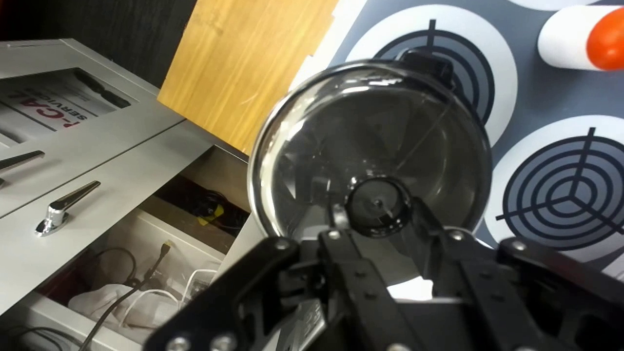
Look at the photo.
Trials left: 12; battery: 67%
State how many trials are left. 12 trials
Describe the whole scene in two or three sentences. A black gripper is over a round, clear lid with a dark knob, above a grey surface printed with white and dark circular patterns. A piece of light wood lies nearby, along with a white object with an orange end. To the left is a pale metal cabinet with silver handles and an open drawer full of cables.
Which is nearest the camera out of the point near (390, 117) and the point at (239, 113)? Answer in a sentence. Checking the point near (390, 117) against the point at (239, 113), the one with less depth is the point near (390, 117).
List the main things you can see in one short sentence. I can see a glass lid with a black knob, a black gripper, a wooden board, printed circular targets, a white and orange object, and a cabinet with an open drawer holding cables.
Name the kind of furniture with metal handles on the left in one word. Cabinet
